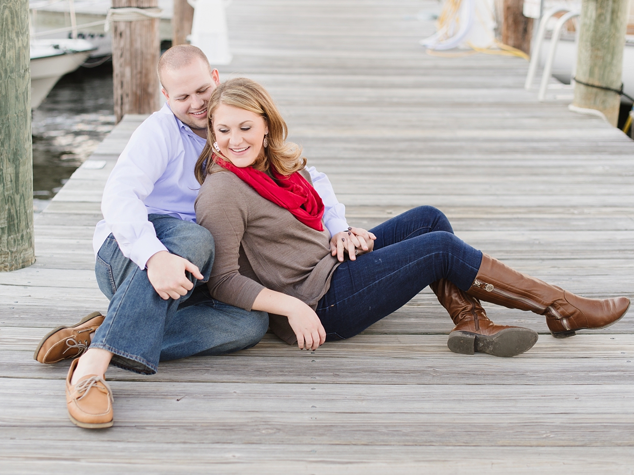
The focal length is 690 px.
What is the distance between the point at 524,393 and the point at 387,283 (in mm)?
487

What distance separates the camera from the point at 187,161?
2.13m

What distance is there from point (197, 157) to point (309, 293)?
558mm

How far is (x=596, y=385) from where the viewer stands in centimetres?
197

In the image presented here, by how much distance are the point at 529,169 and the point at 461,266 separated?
2360 mm

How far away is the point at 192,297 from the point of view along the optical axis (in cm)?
213

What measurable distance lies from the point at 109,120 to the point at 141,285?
7.31m

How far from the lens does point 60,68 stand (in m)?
9.61

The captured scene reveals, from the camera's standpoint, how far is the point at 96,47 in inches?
439

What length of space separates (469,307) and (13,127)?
1.74 metres

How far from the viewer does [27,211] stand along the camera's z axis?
2633 millimetres

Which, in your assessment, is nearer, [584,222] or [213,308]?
[213,308]

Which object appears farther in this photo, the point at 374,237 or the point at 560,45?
the point at 560,45

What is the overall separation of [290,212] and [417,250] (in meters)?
0.39

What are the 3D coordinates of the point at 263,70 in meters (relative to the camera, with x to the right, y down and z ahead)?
(-0.50, -1.58, 6.49)

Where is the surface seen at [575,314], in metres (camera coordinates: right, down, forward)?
(0.80, 0.24, 2.14)

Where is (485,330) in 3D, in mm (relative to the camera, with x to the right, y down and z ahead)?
(509, 281, 2095)

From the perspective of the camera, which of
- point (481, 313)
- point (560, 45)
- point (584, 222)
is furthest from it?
point (560, 45)

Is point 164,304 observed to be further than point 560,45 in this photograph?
No

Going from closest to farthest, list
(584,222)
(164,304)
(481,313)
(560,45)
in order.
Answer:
(164,304) < (481,313) < (584,222) < (560,45)

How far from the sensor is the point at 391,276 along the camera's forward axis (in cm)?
205

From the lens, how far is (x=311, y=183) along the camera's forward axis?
2317 millimetres

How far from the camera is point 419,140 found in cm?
474
